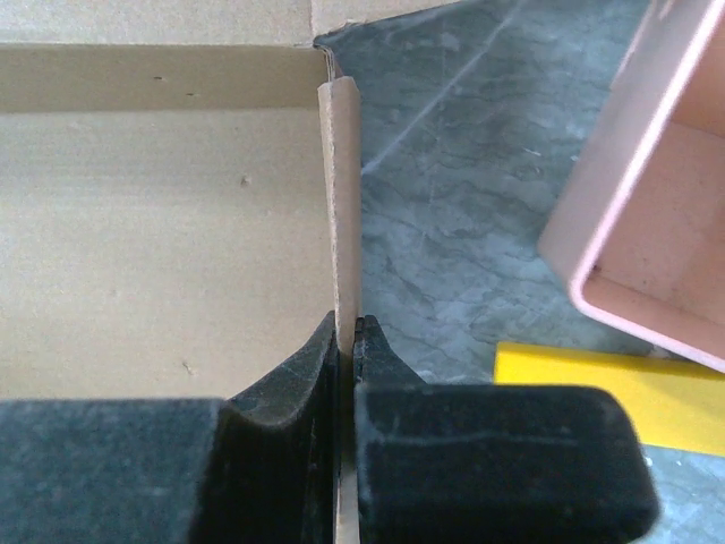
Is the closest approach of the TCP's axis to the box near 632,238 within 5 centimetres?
no
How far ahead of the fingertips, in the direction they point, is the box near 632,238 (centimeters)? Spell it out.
three centimetres
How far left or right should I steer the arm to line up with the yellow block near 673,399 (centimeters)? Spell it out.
right: eleven centimetres
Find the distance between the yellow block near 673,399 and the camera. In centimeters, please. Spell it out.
fifteen centimetres
